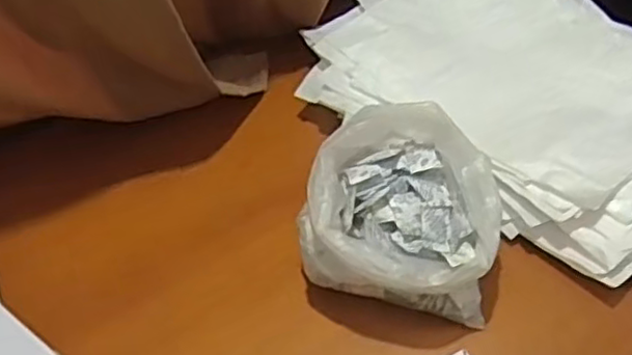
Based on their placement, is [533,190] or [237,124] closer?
[533,190]

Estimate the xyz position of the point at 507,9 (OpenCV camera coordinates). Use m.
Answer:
(0.209, -0.182, 0.763)

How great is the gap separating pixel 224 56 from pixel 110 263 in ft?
0.906

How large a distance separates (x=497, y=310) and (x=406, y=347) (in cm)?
8.4

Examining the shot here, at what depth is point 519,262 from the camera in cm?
61.9

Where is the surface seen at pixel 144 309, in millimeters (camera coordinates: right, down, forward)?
(-149, 118, 649)

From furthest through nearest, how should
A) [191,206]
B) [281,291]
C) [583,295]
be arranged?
[191,206] → [281,291] → [583,295]

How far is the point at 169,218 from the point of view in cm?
70.7

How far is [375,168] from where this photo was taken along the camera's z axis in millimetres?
597

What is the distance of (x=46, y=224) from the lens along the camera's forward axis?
28.17 inches

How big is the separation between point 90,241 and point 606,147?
48.4 cm

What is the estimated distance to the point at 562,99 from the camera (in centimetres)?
68.2

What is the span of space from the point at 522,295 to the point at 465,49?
0.928 ft

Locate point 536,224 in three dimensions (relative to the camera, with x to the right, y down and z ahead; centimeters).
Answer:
(19.5, 4.2, 61.1)

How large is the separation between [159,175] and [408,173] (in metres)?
0.275

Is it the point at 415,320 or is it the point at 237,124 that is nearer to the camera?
the point at 415,320

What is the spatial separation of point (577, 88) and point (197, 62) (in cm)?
36.7

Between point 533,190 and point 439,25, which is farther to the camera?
point 439,25

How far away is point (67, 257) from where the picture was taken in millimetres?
681

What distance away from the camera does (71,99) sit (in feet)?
2.336

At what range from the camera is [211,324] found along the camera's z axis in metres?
0.636

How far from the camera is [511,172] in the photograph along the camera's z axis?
62.6 centimetres

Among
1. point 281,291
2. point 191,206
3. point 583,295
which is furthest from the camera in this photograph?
point 191,206
